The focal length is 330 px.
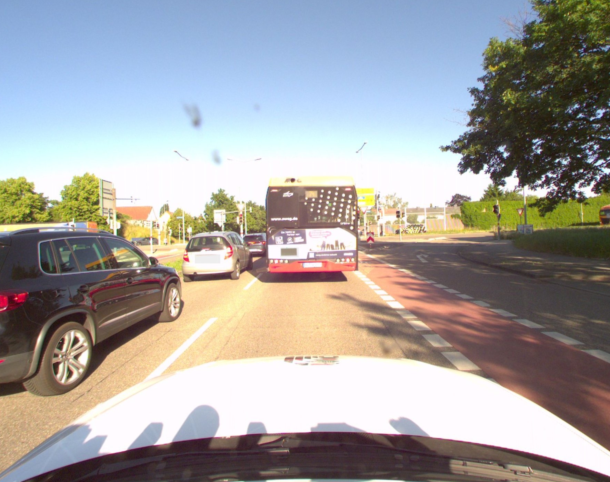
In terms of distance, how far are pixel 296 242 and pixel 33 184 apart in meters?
70.1

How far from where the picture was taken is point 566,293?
303 inches

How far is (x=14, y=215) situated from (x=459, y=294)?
218ft

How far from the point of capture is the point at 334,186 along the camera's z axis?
9144 millimetres

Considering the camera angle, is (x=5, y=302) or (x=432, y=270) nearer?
(x=5, y=302)

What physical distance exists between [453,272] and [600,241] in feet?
22.8

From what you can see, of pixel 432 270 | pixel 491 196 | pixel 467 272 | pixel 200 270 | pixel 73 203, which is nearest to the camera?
pixel 200 270

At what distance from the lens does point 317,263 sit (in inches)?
368

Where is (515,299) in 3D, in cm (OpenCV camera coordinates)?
(443, 122, 706)

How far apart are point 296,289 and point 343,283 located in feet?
4.71

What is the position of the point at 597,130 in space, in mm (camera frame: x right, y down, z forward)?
(10255, -3811, 11510)

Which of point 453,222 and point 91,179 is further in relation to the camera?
point 453,222

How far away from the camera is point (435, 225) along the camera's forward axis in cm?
6464

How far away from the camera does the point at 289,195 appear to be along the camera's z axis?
9.10 m

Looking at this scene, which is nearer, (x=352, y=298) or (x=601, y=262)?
(x=352, y=298)

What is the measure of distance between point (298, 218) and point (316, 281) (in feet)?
6.48

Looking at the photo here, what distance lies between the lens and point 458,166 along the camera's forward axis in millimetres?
14485

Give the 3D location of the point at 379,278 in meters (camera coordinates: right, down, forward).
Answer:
(2.29, 1.12, 10.28)

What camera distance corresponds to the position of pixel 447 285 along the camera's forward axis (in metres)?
8.86

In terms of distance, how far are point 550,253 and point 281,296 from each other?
13.4 m

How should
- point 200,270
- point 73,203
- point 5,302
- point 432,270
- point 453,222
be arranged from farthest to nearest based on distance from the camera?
point 453,222 → point 73,203 → point 432,270 → point 200,270 → point 5,302

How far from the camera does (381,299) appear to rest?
23.8ft

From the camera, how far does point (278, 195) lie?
361 inches
